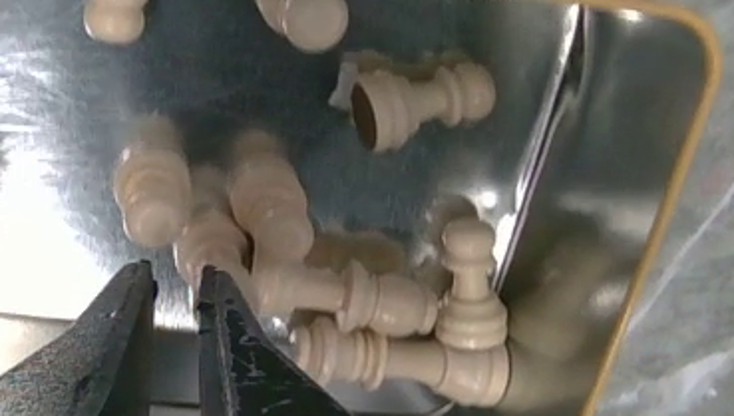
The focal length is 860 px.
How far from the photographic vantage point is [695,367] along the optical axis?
0.240 m

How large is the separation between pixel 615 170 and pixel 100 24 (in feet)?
0.330

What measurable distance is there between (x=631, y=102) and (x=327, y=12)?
0.062 meters

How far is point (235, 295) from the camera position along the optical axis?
0.402 ft

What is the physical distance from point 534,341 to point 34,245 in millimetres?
111

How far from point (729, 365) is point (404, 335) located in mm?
94

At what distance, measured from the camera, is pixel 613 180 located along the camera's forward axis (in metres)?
0.174

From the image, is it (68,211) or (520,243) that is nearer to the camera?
(68,211)

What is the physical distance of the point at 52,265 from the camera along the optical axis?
183mm

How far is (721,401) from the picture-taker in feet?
0.810

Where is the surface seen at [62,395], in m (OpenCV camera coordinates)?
(-0.031, 0.019, 0.084)

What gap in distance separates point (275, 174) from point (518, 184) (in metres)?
0.057

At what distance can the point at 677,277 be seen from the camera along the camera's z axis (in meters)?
0.226

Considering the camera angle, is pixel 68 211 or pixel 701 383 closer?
pixel 68 211

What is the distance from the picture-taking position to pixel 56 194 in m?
0.177

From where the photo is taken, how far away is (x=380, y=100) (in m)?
0.171

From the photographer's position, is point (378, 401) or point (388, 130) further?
point (378, 401)

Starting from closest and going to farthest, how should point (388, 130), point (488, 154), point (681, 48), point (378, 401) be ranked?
point (681, 48), point (388, 130), point (488, 154), point (378, 401)

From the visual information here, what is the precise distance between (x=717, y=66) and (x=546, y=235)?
64mm

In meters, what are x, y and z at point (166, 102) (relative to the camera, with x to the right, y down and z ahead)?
(-0.042, -0.022, 0.175)

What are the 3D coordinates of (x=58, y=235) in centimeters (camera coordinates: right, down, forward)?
(-6.8, 0.6, 18.1)

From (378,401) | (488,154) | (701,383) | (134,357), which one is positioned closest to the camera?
(134,357)

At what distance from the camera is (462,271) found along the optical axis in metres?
0.195
